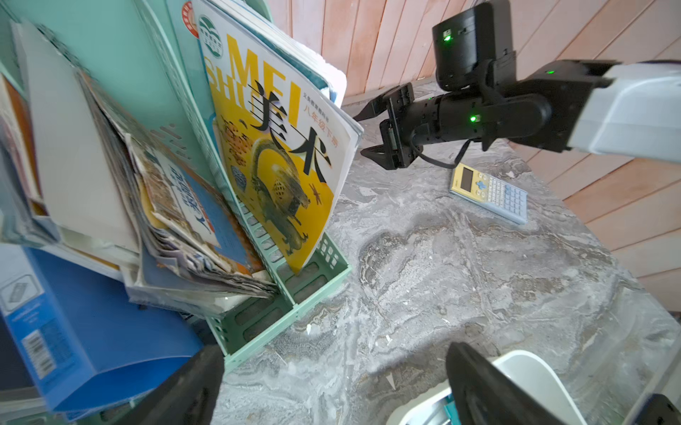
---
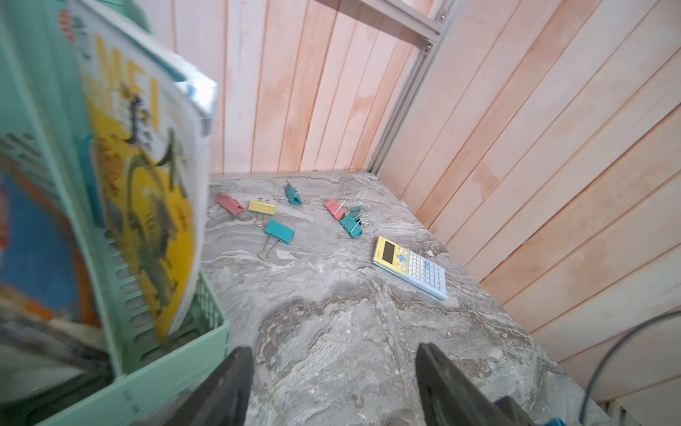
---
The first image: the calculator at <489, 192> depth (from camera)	19.4 inches
